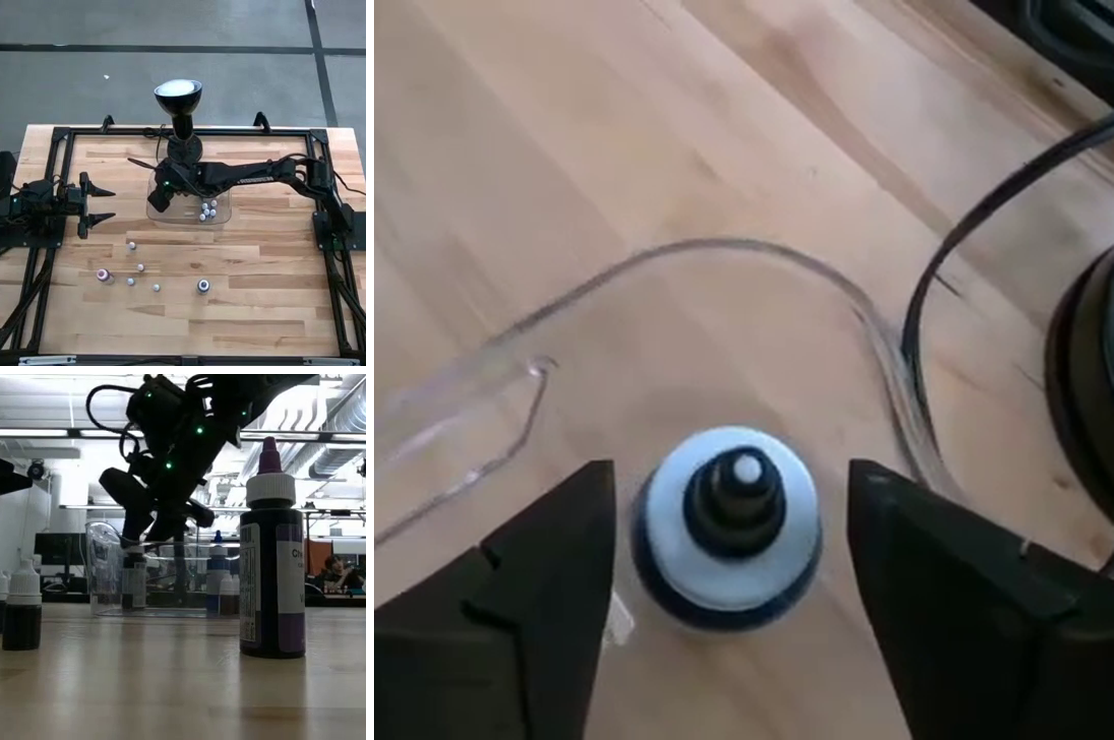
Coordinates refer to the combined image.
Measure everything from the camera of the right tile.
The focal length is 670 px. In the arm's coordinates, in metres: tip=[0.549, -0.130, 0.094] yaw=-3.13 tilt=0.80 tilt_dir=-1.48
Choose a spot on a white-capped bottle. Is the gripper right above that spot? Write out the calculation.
White-capped bottle: at (724, 521)
Spot straight below the gripper: (738, 483)
Gap right in the picture ≈ -0.003 m
Gap up in the picture ≈ -0.008 m
Picture right, in the arm's axes = (cos(yaw), sin(yaw)) = (cos(-3.13), sin(-3.13)) = (-1.000, -0.012)
Picture up, in the arm's axes = (-sin(yaw), cos(yaw)) = (0.012, -1.000)
Move = gap right × picture right + gap up × picture up = -0.003 × (-1.000, -0.012) + (-0.008) × (0.012, -1.000) = (0.003, 0.008) m
Target = tip + move = (0.549, -0.130) + (0.003, 0.008) = (0.552, -0.122) m
Length of the move = √(0.003² + 0.008²) = 0.009 m
Lined up (within 0.02 m)? 0.009 < 0.02, so yes
